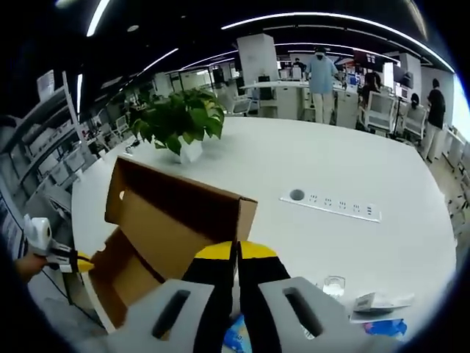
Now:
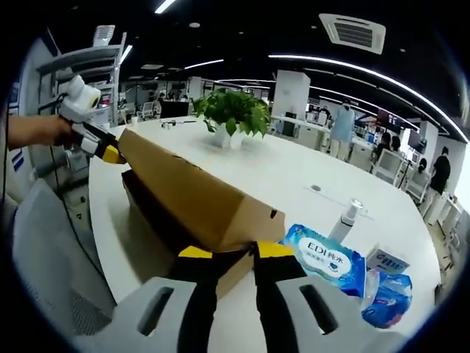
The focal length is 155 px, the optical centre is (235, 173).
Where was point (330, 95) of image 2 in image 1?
[299, 47]
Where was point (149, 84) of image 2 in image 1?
[117, 97]
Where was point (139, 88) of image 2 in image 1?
[109, 106]
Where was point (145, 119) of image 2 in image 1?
[122, 135]
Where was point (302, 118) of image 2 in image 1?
[276, 77]
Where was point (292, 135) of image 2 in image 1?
[272, 97]
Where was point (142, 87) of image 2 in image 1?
[111, 103]
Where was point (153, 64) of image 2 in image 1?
[111, 80]
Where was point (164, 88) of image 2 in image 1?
[132, 96]
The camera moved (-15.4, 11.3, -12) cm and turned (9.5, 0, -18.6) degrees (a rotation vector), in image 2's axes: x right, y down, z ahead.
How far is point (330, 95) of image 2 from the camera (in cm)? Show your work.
In image 1: (299, 47)
Lens distortion: too large to triangulate
Estimated depth ≈ 506.7 cm
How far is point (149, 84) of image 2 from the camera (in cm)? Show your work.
In image 1: (117, 97)
Lens distortion: too large to triangulate
Estimated depth ≈ 496.7 cm
